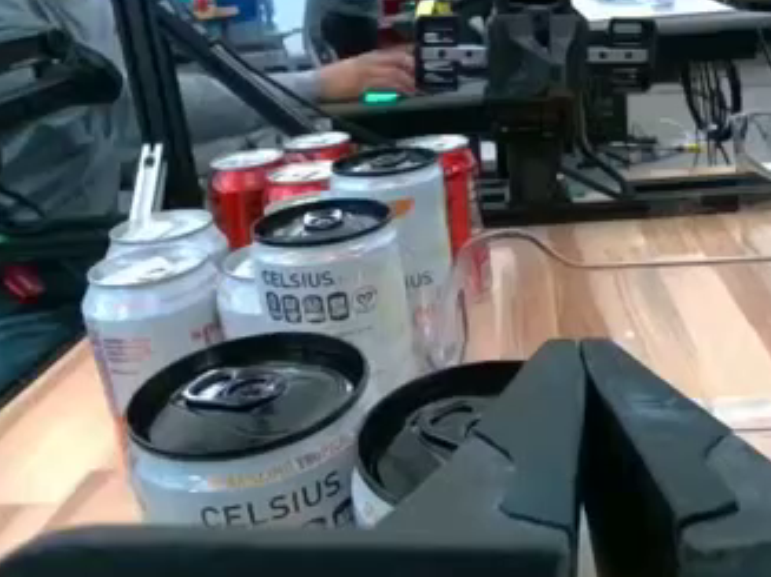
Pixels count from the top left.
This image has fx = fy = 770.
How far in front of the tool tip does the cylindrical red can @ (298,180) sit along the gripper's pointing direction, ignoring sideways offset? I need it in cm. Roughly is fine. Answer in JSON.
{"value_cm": 39}
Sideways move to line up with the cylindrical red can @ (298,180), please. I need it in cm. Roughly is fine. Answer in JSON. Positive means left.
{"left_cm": 14}
